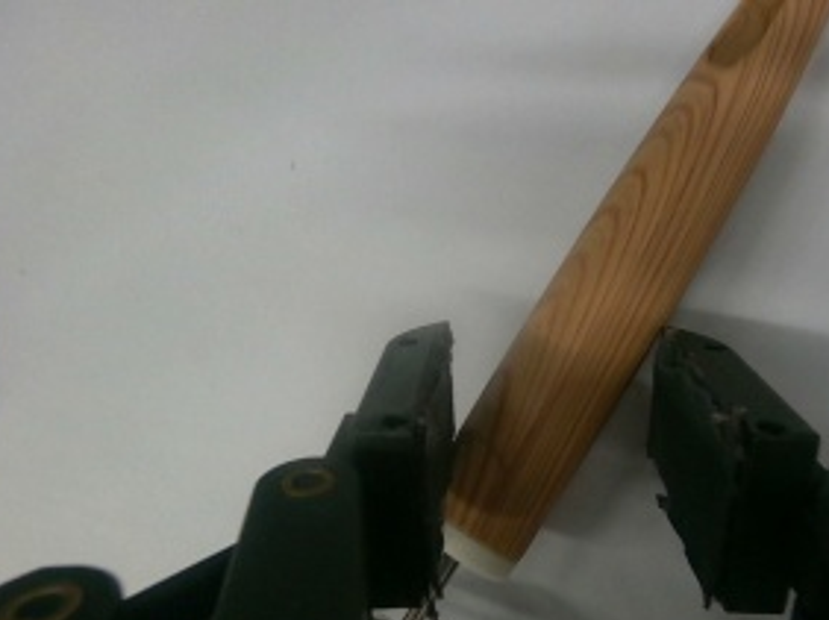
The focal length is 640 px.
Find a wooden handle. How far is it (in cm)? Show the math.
Location: (621, 277)
Edges: (580, 240), (677, 300)
Size in pixels = √((677 − 580)² + (300 − 240)²) = 114 px
Actual size ≈ 2.1 cm
Distance = focal length × actual size ÷ size in pixels = 640 × 2.1 ÷ 114 = 11.8 cm
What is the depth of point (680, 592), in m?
0.112
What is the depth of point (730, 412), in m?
0.075
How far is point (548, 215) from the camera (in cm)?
13.5
